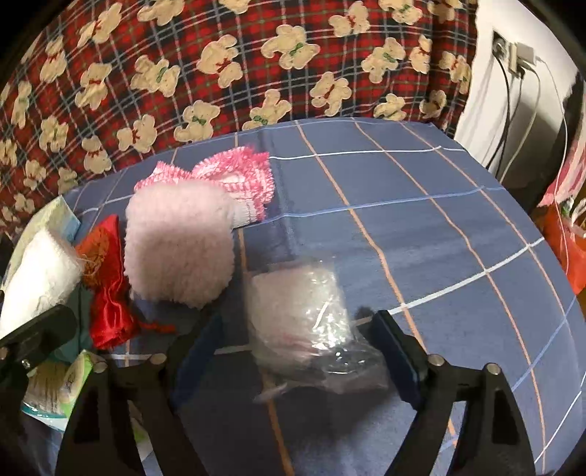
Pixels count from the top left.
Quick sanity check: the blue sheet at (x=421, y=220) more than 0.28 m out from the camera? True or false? false
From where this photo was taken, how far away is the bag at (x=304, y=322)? About 10.2 cm.
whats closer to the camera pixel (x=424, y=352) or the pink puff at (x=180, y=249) Looks like pixel (x=424, y=352).
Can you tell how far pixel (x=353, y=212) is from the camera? It's 17.5 cm away.
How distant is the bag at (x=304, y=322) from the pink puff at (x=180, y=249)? Somewhere around 7.2 cm.
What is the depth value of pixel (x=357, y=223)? Maybe 16.7 cm.
